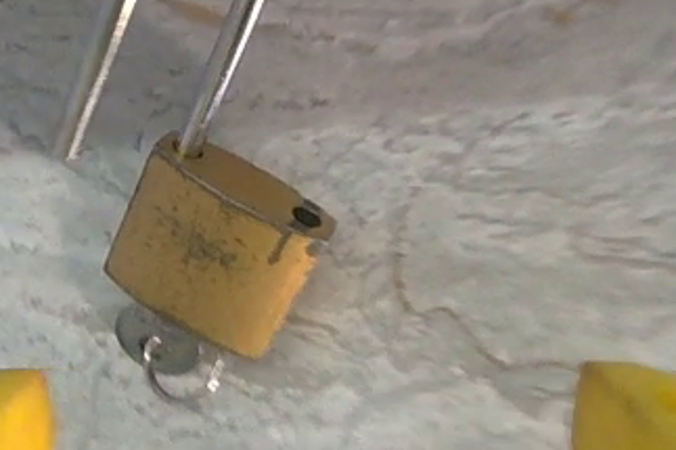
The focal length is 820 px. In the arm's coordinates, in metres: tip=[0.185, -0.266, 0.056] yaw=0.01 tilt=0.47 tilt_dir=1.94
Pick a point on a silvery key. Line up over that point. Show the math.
Silvery key: at (168, 354)
Spot straight below the gripper: (355, 312)
Gap right in the picture: about -0.032 m
Gap up in the picture: about -0.009 m
Picture right, in the arm's axes = (cos(yaw), sin(yaw)) = (cos(0.01), sin(0.01)) = (1.000, 0.010)
Picture up, in the arm's axes = (-sin(yaw), cos(yaw)) = (-0.010, 1.000)
Move = gap right * picture right + gap up * picture up = -0.032 * (1.000, 0.010) + (-0.009) * (-0.010, 1.000) = (-0.032, -0.009) m
Target = tip + move = (0.185, -0.266) + (-0.032, -0.009) = (0.153, -0.275) m
Length of the move = sqrt((-0.032)^2 + (-0.009)^2) = 0.033 m
Already lined up (within 0.02 m)? 0.033 >= 0.02, so no
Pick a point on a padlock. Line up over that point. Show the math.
Padlock: at (218, 266)
Spot straight below the gripper: (355, 312)
Gap right in the picture: about -0.018 m
Gap up in the picture: about 0.010 m
Picture right, in the arm's axes = (cos(yaw), sin(yaw)) = (cos(0.01), sin(0.01)) = (1.000, 0.010)
Picture up, in the arm's axes = (-sin(yaw), cos(yaw)) = (-0.010, 1.000)
Move = gap right * picture right + gap up * picture up = -0.018 * (1.000, 0.010) + 0.010 * (-0.010, 1.000) = (-0.018, 0.010) m
Target = tip + move = (0.185, -0.266) + (-0.018, 0.010) = (0.167, -0.256) m
Length of the move = sqrt((-0.018)^2 + 0.010^2) = 0.021 m
Already lined up (within 0.02 m)? 0.021 >= 0.02, so no
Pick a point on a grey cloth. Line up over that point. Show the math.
Grey cloth: at (622, 122)
Spot straight below the gripper: (355, 312)
Gap right in the picture: about 0.042 m
Gap up in the picture: about 0.031 m
Picture right, in the arm's axes = (cos(yaw), sin(yaw)) = (cos(0.01), sin(0.01)) = (1.000, 0.010)
Picture up, in the arm's axes = (-sin(yaw), cos(yaw)) = (-0.010, 1.000)
Move = gap right * picture right + gap up * picture up = 0.042 * (1.000, 0.010) + 0.031 * (-0.010, 1.000) = (0.042, 0.031) m
Target = tip + move = (0.185, -0.266) + (0.042, 0.031) = (0.227, -0.235) m
Length of the move = sqrt(0.042^2 + 0.031^2) = 0.052 m
Already lined up (within 0.02 m)? 0.052 >= 0.02, so no
